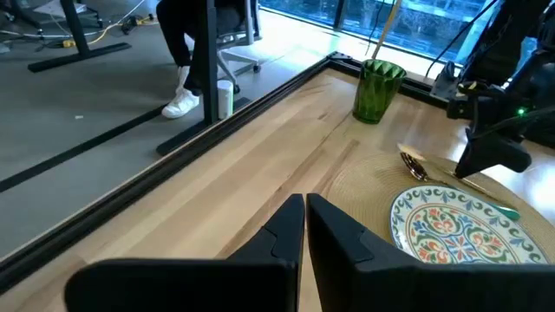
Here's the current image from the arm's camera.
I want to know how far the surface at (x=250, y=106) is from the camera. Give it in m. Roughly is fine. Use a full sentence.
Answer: The depth at the surface at (x=250, y=106) is 0.6 m.
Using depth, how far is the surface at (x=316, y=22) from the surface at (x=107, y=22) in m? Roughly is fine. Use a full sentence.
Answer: A straight line from the surface at (x=316, y=22) to the surface at (x=107, y=22) would be 2.2 m long.
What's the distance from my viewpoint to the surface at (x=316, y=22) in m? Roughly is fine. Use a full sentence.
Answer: The camera sees the surface at (x=316, y=22) at a depth of 3.4 m.
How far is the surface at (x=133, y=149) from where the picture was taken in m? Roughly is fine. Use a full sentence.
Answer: In camera coordinates, the surface at (x=133, y=149) has a depth of 1.5 m.
